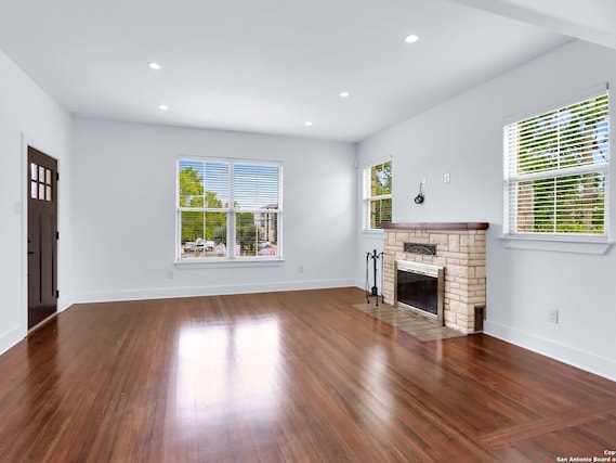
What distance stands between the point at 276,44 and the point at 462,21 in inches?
60.4

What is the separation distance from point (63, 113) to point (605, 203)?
6.33 meters

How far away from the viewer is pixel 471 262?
156 inches

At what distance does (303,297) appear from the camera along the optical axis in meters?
5.87

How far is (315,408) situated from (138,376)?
4.83 ft

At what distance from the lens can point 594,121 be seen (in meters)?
3.03

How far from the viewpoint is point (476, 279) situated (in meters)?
3.99

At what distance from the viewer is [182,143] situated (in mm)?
5862

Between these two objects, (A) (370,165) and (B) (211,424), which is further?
(A) (370,165)

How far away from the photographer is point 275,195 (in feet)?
21.3

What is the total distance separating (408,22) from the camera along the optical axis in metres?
2.83

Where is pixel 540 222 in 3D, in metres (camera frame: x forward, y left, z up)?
(3.52, -2.28, 0.08)

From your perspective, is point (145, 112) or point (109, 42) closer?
point (109, 42)

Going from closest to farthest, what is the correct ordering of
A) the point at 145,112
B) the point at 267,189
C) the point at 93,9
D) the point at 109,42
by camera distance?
the point at 93,9, the point at 109,42, the point at 145,112, the point at 267,189

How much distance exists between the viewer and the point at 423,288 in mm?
4666

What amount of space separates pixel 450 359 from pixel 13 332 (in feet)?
13.9

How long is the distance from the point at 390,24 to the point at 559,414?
302 centimetres

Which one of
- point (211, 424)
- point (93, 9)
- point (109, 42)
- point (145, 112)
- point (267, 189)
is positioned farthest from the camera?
point (267, 189)

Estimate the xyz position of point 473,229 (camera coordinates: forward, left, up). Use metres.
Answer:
(3.94, -1.82, 0.02)

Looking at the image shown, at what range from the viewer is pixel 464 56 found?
3.39m

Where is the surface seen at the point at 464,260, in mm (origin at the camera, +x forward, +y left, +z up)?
(3984, -1739, -325)

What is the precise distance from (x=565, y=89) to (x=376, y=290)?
11.9 feet

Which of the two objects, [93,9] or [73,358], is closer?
[93,9]
